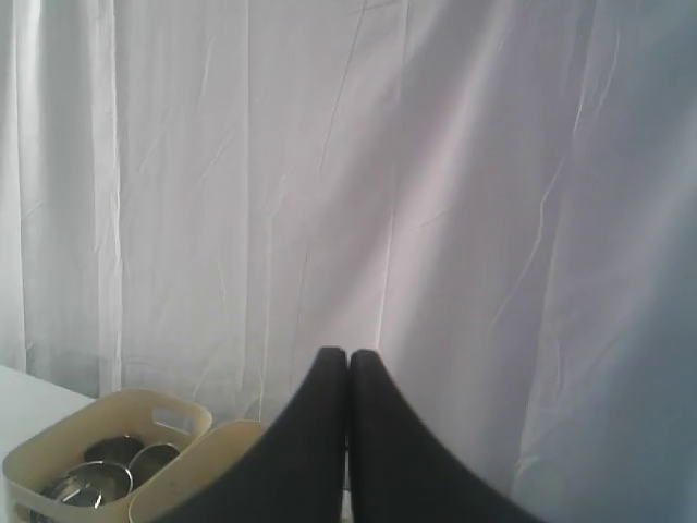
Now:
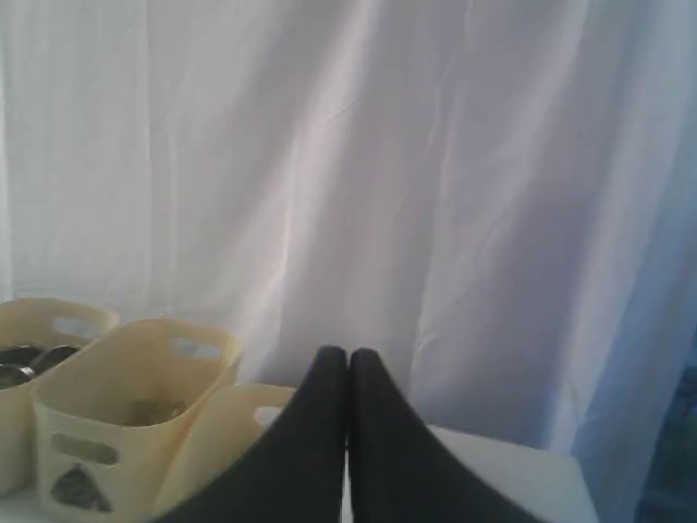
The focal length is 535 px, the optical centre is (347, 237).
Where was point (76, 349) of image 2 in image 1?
[172, 450]
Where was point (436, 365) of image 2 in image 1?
[540, 489]
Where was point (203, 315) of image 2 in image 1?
hidden
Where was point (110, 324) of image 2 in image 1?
[204, 423]
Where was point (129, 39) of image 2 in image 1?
[234, 138]
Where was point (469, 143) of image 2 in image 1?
[581, 251]
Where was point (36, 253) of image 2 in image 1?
[143, 330]
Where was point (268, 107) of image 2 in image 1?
[363, 205]
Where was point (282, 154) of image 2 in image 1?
[376, 251]
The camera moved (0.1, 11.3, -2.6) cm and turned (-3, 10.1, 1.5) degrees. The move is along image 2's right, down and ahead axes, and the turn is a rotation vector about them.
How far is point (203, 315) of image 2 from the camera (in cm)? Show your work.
Same point in image 1: hidden, so can't triangulate
Estimated depth ≈ 97.7 cm
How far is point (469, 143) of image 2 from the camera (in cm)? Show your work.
Same point in image 1: (581, 251)
Lens distortion: small
Without the rotation = (581, 251) rotated by (3, -10.1, -1.5) degrees = (476, 218)
Disparity in y = 218 - 143 = 75 px
Pixels from centre = 218 - 237 = -19 px
Depth = (focal length · move down - pixels from centre · move ahead) / disparity = (535 · 11.3 - (-19) · (-2.6)) / 75 = (6045.5 - 49.4) / 75 = 5996.1 / 75 = 79.9 cm
